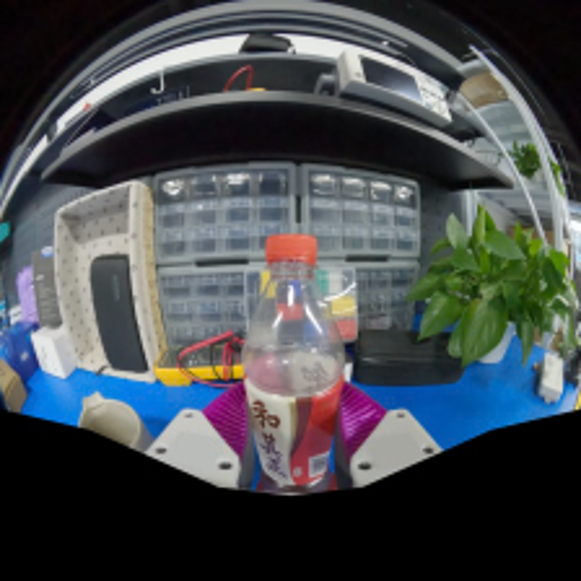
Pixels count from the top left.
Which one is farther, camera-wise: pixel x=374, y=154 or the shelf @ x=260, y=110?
pixel x=374, y=154
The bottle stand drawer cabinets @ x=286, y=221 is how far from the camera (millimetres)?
397
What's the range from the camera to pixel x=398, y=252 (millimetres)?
447
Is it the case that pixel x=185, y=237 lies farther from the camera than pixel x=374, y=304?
No
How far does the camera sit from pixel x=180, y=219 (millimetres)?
364
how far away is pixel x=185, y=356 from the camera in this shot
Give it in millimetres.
346
